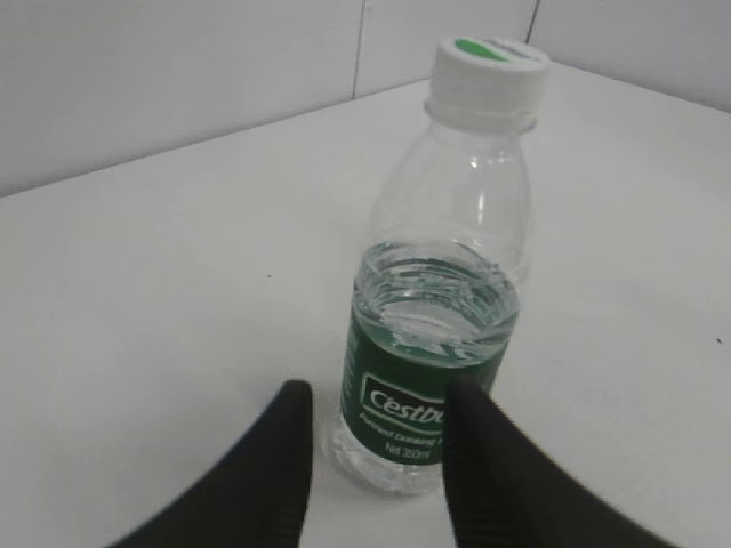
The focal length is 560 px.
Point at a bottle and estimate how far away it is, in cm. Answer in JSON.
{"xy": [442, 273], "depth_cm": 18.7}
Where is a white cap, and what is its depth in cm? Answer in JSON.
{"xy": [488, 82], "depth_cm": 14.5}
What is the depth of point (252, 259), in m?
0.353
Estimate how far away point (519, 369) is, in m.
0.297
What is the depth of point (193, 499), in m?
0.074
